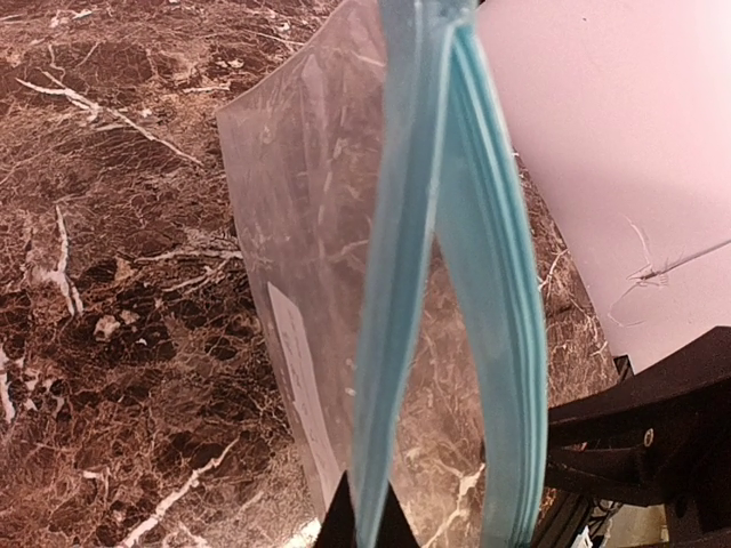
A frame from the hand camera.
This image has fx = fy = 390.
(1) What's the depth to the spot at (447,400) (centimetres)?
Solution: Roughly 30.7 centimetres.
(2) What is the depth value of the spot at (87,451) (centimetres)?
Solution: It's about 15.7 centimetres away.
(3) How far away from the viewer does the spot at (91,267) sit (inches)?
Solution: Depth: 7.6 inches.
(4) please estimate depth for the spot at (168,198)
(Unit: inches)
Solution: Depth: 9.3 inches.
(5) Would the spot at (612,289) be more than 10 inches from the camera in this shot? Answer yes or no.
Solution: Yes
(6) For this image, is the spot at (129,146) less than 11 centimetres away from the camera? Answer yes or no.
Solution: No
